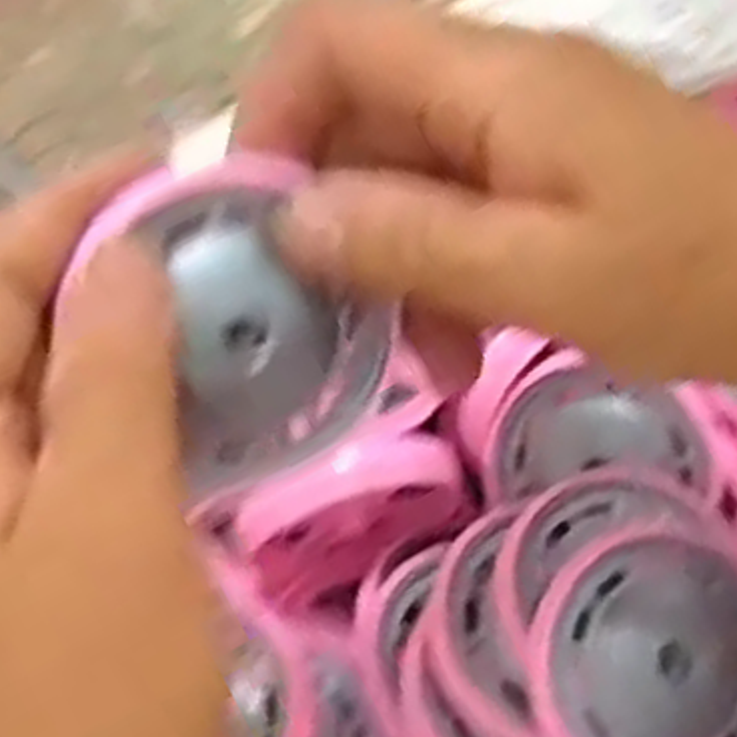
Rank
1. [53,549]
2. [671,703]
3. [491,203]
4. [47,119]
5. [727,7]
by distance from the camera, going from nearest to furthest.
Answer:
[53,549], [491,203], [671,703], [727,7], [47,119]

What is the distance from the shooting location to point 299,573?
0.42 m

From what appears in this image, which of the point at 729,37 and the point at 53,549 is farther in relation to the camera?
the point at 729,37

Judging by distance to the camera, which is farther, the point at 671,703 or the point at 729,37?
the point at 729,37

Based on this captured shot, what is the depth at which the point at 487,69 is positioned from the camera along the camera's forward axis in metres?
0.25

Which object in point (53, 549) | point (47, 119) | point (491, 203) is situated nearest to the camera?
point (53, 549)

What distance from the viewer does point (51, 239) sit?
0.855ft

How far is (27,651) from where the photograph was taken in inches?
8.78

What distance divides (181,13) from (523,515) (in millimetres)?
209

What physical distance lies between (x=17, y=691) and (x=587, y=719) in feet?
0.48

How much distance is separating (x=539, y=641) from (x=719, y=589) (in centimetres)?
4.6

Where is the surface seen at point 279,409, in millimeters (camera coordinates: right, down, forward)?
(-17, 8, 280)

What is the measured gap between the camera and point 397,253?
258 millimetres

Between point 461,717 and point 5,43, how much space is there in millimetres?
263

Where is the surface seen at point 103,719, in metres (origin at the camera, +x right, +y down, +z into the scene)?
(-0.039, 0.053, 0.224)

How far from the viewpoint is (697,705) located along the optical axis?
32.3 centimetres

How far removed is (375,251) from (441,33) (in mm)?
42

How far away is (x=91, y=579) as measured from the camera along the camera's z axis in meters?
0.23

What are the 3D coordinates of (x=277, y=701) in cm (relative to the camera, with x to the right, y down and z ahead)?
(-2.2, 8.3, 36.6)

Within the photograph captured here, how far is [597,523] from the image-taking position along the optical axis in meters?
0.35

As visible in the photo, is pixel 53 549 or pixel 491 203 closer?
pixel 53 549

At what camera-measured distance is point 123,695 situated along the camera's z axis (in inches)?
8.89
